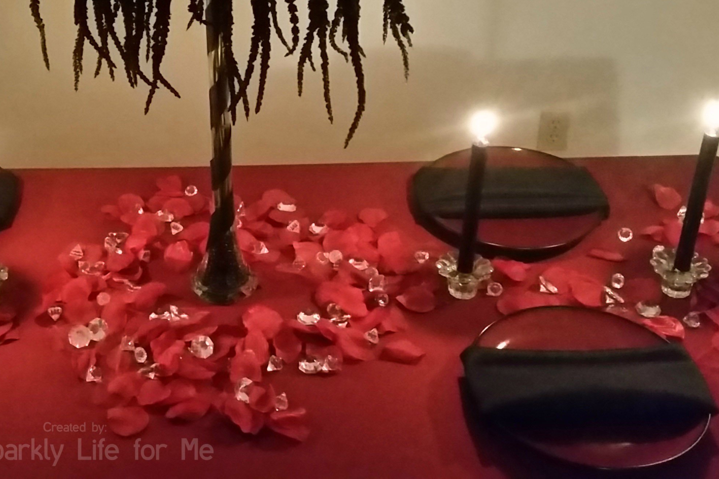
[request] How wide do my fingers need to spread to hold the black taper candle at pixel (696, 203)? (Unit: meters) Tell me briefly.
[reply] The black taper candle at pixel (696, 203): about 0.02 m.
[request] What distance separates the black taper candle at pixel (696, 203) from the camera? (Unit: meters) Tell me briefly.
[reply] The camera is 1.38 m from the black taper candle at pixel (696, 203).
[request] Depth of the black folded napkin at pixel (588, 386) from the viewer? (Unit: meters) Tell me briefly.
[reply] The depth is 1.25 m.
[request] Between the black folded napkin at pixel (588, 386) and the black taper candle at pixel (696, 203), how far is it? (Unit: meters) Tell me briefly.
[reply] 0.28 m or so.
